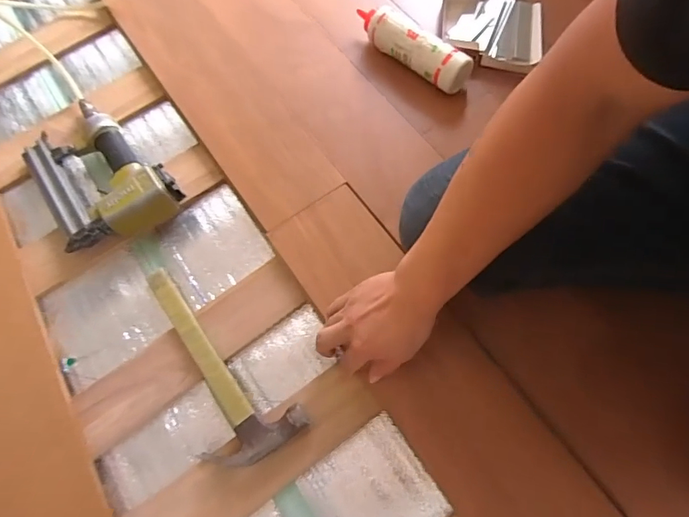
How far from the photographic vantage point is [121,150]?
696 millimetres

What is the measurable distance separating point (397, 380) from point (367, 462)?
0.10 metres

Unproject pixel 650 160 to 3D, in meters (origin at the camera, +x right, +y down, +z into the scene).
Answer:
(0.278, -0.090, 0.412)

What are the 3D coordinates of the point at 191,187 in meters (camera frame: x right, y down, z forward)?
(-0.236, -0.109, 0.696)

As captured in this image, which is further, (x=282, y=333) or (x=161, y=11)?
(x=161, y=11)

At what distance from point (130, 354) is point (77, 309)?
10.9cm

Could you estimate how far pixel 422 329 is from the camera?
47.2 cm

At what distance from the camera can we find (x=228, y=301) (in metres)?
0.62

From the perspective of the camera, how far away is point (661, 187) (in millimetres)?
416

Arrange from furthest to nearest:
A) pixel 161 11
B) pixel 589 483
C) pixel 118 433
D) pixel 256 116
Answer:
pixel 161 11 > pixel 256 116 > pixel 118 433 > pixel 589 483

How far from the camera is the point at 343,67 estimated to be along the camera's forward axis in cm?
76.7

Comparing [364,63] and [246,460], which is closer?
[246,460]

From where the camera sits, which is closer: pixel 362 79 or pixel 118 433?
pixel 118 433

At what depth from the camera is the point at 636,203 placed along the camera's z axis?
1.403ft

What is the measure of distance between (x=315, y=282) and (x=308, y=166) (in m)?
0.18

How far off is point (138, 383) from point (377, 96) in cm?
54.7

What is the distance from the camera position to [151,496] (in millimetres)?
542

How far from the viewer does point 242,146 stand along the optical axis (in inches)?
27.56

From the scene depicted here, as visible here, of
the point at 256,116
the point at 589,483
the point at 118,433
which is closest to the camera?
the point at 589,483

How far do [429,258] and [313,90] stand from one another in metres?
0.43

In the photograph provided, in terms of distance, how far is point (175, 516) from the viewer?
0.52 meters

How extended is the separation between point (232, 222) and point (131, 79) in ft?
1.14

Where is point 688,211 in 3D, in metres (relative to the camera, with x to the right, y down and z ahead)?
(0.314, -0.043, 0.413)
